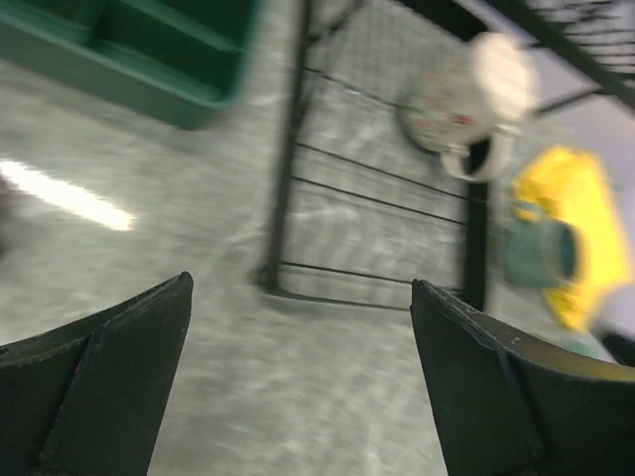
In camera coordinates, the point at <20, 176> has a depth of 12.0 in.
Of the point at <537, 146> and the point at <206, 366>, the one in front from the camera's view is the point at <206, 366>.
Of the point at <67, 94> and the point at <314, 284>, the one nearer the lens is the point at <67, 94>.
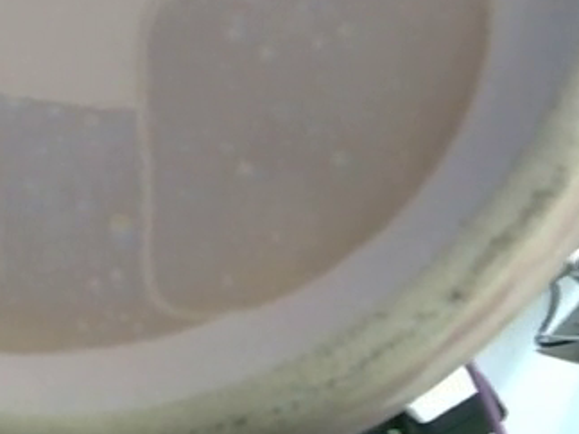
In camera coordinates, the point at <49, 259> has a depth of 2.4 in.
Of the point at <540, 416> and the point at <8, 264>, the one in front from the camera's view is the point at <8, 264>.
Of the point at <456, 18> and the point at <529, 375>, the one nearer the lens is the point at <456, 18>.
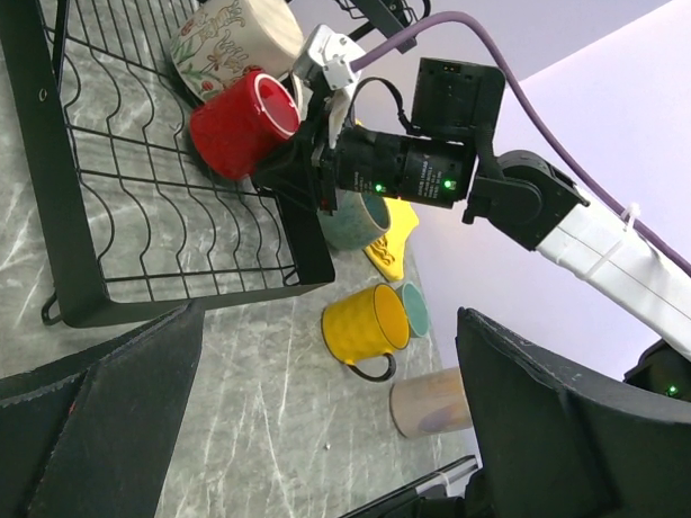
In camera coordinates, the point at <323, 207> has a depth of 16.9 in.
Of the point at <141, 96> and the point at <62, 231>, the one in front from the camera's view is the point at <62, 231>.
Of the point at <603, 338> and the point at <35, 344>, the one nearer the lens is the point at <35, 344>.
